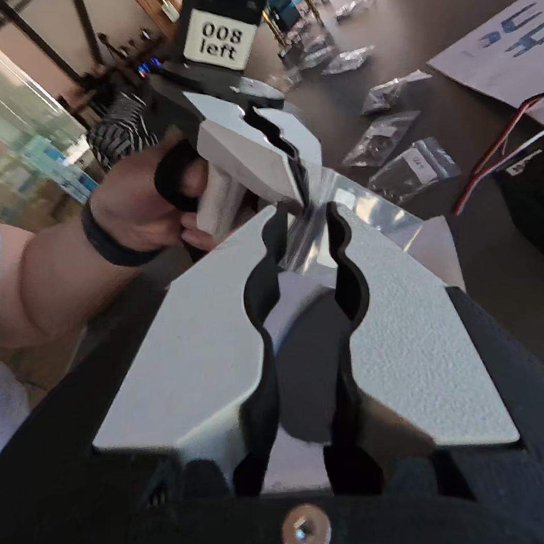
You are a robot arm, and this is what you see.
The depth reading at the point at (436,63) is 32 centimeters.
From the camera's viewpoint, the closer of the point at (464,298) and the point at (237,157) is the point at (464,298).
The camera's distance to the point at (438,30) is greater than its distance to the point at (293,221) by 21 centimeters.
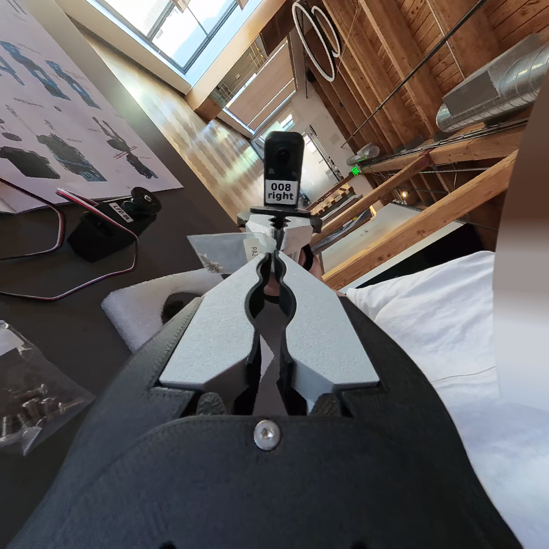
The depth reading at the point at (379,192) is 410 centimeters.
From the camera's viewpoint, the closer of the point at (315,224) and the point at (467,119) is the point at (315,224).
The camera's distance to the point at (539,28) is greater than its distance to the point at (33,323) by 190 centimeters.
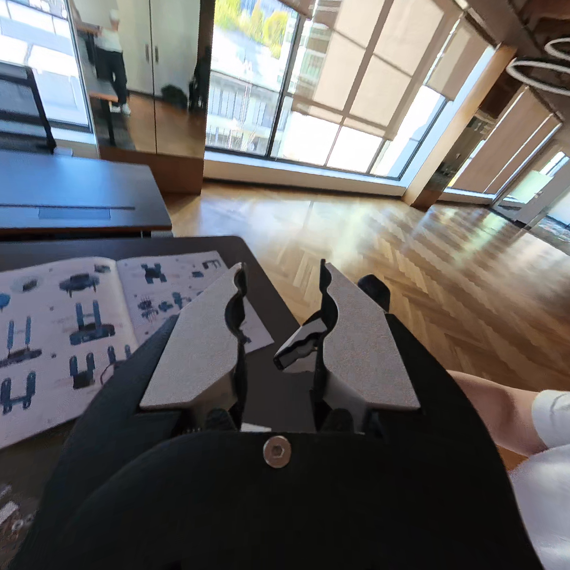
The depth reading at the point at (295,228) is 310 centimeters.
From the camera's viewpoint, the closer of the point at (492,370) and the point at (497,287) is the point at (492,370).
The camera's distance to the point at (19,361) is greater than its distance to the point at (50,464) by 5 centimeters.
